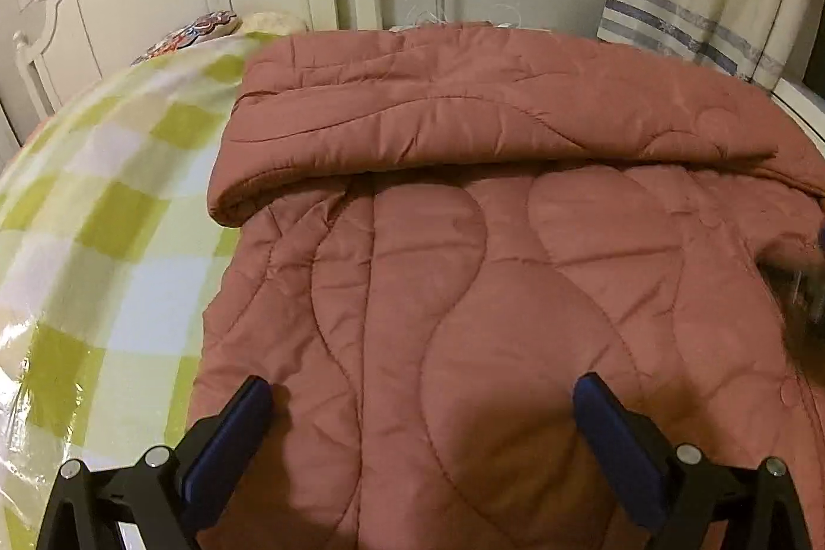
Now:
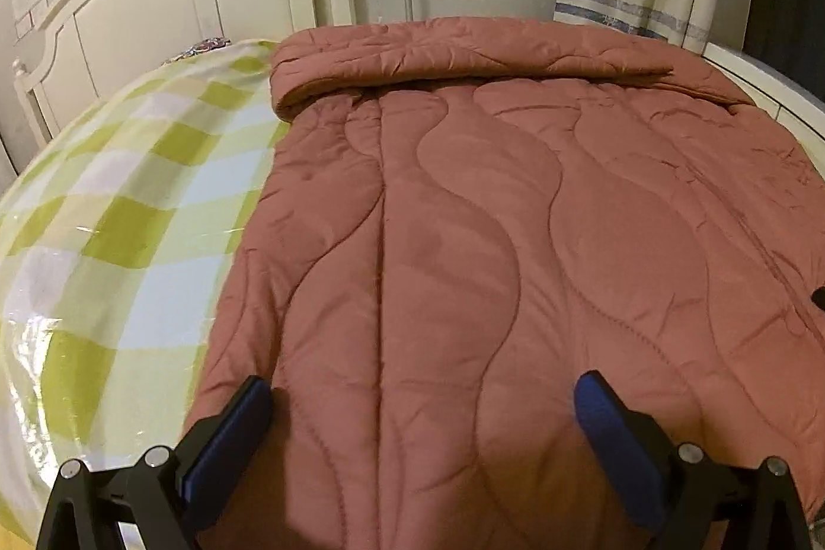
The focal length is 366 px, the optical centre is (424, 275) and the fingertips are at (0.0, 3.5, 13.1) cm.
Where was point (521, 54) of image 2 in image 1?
[607, 131]
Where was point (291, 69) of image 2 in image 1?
[248, 126]
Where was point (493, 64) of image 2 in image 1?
[565, 144]
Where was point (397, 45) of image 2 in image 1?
[414, 90]
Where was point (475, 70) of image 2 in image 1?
[536, 154]
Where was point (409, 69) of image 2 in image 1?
[427, 152]
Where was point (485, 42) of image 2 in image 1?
[555, 101]
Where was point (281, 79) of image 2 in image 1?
[227, 153]
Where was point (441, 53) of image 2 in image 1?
[485, 122]
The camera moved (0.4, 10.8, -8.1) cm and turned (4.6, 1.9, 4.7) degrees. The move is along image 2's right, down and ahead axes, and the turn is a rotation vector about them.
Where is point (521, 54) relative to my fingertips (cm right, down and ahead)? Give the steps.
In image 1: (607, 131)
Lens distortion: too large to triangulate
Estimated depth ≈ 24.6 cm
Right of the camera ≈ 7.7 cm
Down from the camera ≈ -17.5 cm
Offset = (right, down, depth) − fingertips = (7.7, -17.5, 24.6) − (0.0, 3.5, 13.1) = (7.7, -21.0, 11.5) cm
Between the fingers? no
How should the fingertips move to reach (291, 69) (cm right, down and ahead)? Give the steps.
In image 1: (248, 126)
Lens distortion: too large to triangulate
Estimated depth ≈ 24.0 cm
Right of the camera ≈ -10.4 cm
Down from the camera ≈ -16.1 cm
Offset = (right, down, depth) − fingertips = (-10.4, -16.1, 24.0) − (0.0, 3.5, 13.1) = (-10.4, -19.6, 10.9) cm
Between the fingers? no
